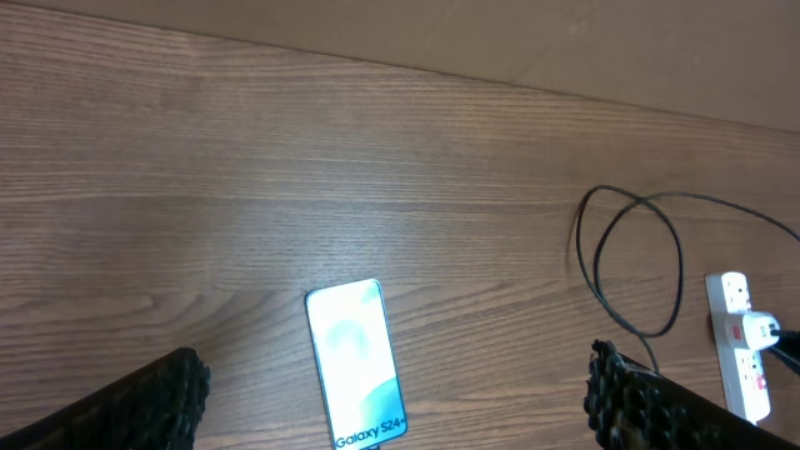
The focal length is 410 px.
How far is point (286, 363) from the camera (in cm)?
38.4
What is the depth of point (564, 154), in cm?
55.1
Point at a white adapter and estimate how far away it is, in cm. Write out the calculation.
Position in the image: (743, 326)
Edges: (736, 272), (761, 418)
Size in the image = √((761 - 736)² + (418 - 272)²) = 148 px
Physical size ≈ 20.6 cm
Distance from the camera = focal length · physical size / size in the image = 410 · 20.6 / 148 = 57.1 cm
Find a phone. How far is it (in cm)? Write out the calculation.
Position in the image: (363, 394)
Edges: (318, 373), (393, 358)
Size in the image = √((393 - 318)² + (373 - 358)²) = 76 px
Physical size ≈ 7.5 cm
Distance from the camera = focal length · physical size / size in the image = 410 · 7.5 / 76 = 40.5 cm
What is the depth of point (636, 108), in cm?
61.9
